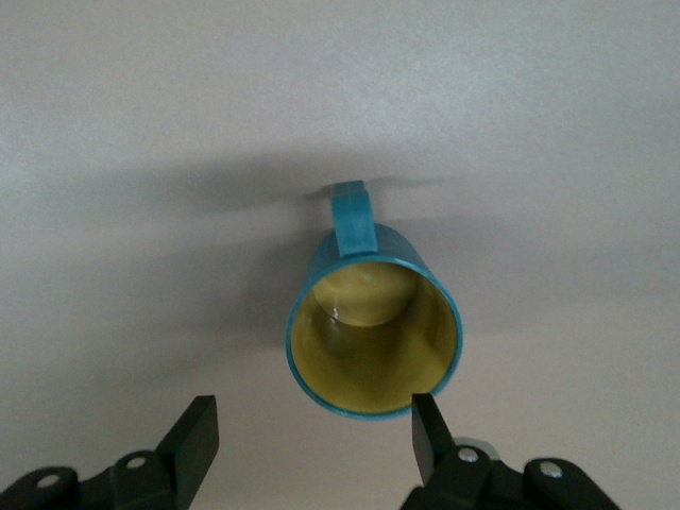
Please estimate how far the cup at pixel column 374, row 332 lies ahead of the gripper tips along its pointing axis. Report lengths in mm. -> About 114 mm along the axis.
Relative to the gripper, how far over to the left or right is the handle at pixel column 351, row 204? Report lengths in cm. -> Maybe 1.6 cm to the right.
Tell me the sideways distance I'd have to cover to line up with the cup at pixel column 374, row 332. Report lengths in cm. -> It comes to 3.3 cm to the right.
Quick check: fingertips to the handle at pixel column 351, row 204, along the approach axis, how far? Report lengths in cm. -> 5.3 cm forward.
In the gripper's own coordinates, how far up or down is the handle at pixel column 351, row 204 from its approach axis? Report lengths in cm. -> The gripper should go 8.0 cm up.
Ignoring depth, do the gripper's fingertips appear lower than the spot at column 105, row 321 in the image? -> Yes.
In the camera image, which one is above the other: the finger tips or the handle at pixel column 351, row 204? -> In the camera image, the handle at pixel column 351, row 204 is above the finger tips.
